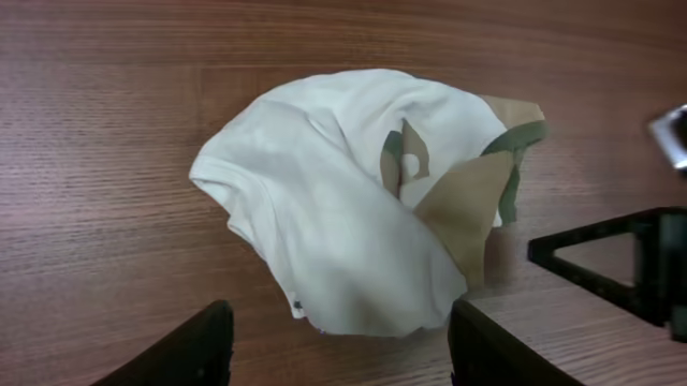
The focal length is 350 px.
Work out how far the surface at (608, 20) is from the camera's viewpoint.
34.3 centimetres.
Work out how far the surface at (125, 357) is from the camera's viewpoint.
21.1 centimetres.
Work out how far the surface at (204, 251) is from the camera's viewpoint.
22.7 centimetres.
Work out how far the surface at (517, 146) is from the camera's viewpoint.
29.1 centimetres.
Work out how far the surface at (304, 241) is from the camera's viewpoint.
20.3 centimetres.
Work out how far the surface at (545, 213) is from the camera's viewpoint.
30.8 centimetres.
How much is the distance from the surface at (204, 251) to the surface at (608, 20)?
42.8 centimetres.
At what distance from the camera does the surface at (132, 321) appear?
21.3 centimetres.
